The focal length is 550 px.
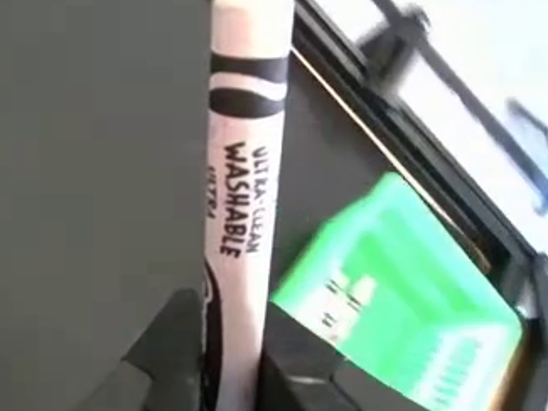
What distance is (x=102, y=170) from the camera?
27.0cm

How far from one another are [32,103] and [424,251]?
8.81 inches

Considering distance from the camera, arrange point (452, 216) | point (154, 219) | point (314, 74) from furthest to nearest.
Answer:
point (452, 216) → point (314, 74) → point (154, 219)

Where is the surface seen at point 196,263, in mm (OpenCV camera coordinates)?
(-42, 31, 290)

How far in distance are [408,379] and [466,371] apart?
30 millimetres

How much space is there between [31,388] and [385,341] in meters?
0.204

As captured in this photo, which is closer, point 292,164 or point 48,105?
point 48,105

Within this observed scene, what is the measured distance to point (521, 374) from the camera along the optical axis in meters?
0.400

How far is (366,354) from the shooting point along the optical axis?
327mm

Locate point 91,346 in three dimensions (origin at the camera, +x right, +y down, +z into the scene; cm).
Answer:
(-8.6, 6.7, 24.8)

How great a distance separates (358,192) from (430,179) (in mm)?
64

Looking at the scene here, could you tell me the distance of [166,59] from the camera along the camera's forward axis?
1.004 ft

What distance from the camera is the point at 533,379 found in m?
0.398

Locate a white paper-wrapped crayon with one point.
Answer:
[236,177]

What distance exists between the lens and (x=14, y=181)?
0.243 meters

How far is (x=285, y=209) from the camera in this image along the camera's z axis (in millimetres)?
331

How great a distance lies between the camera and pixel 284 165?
0.337m

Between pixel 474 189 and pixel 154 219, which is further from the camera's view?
pixel 474 189
